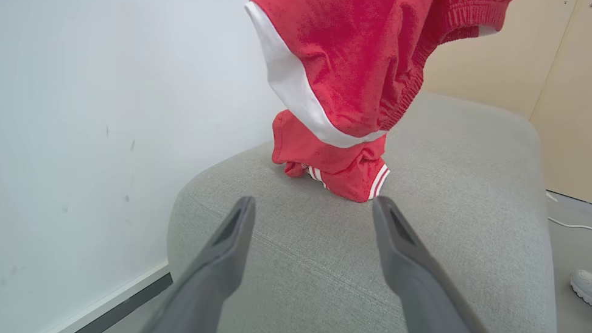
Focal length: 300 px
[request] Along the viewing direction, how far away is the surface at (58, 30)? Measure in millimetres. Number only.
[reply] 403
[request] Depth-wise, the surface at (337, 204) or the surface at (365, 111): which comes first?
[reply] surface at (365, 111)
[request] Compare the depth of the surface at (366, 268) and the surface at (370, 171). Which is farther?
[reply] surface at (370, 171)
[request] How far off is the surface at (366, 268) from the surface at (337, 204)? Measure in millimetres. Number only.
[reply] 107
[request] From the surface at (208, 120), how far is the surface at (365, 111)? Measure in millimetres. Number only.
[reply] 487
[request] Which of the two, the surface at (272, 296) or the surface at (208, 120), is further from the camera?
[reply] surface at (208, 120)
